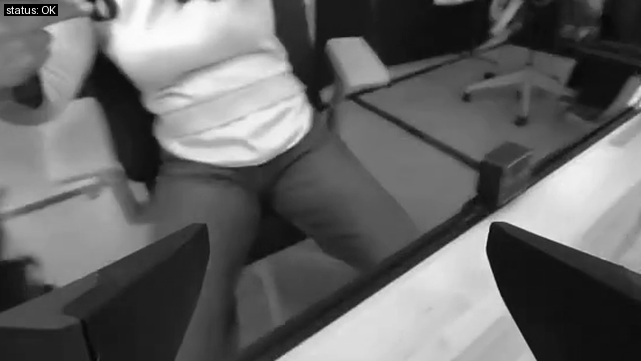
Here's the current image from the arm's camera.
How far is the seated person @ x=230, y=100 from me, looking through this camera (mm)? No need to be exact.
551 millimeters
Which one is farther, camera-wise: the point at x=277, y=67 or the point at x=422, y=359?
the point at x=277, y=67
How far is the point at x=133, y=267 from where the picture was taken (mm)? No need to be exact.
77 millimeters
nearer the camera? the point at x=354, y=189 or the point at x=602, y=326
the point at x=602, y=326
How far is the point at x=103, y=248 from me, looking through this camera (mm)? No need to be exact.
1373 millimeters
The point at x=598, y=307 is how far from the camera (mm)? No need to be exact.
69 millimeters
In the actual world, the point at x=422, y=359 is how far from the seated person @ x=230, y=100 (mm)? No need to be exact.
431 millimeters
